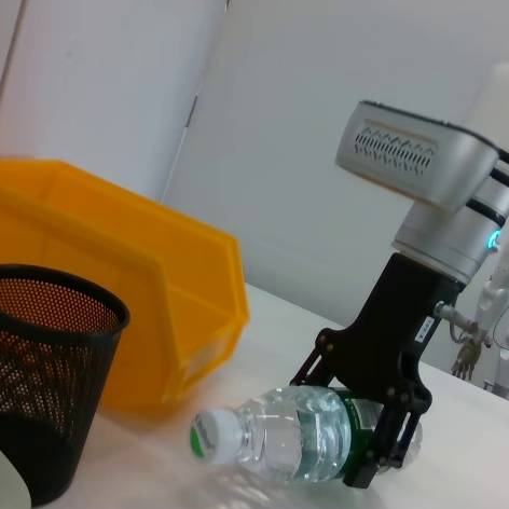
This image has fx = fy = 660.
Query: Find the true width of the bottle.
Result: approx. 2.3 inches
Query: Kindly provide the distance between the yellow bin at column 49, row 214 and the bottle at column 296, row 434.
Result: approx. 8.5 inches
